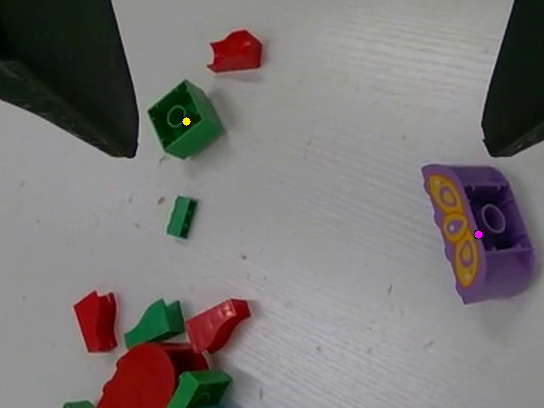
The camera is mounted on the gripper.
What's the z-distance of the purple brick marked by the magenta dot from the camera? about 23.8 centimetres
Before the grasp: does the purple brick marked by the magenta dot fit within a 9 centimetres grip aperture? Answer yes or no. yes
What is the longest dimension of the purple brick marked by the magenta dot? about 5.9 centimetres
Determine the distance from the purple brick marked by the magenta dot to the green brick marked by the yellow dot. about 18.0 centimetres
